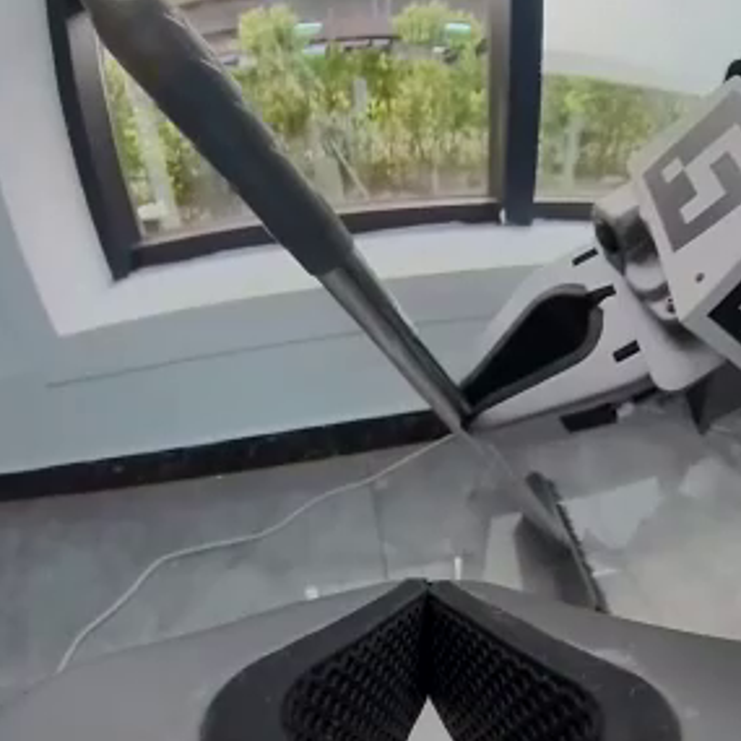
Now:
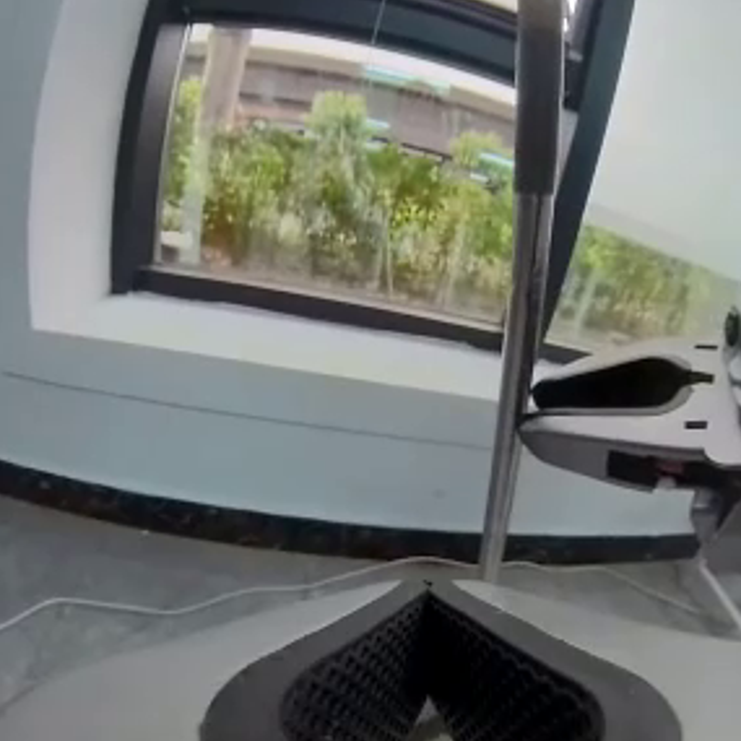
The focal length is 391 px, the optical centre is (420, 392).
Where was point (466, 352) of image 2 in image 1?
[462, 230]
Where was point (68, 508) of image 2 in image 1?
[146, 480]
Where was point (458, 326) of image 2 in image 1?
[448, 207]
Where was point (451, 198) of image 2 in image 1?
[408, 81]
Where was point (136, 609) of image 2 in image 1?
[232, 542]
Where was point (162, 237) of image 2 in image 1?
[140, 213]
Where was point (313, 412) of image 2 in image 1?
[332, 323]
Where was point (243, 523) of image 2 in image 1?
[301, 442]
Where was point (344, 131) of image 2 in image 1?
[279, 46]
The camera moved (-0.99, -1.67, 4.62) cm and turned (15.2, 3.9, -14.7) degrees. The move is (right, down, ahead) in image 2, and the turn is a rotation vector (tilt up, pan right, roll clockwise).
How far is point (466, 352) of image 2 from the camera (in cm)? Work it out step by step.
Match in image 1: (462, 230)
Lens distortion: too large to triangulate
Depth ≈ 85.1 cm
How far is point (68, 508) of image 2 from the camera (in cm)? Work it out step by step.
Match in image 1: (146, 480)
Lens distortion: too large to triangulate
Depth ≈ 60.5 cm
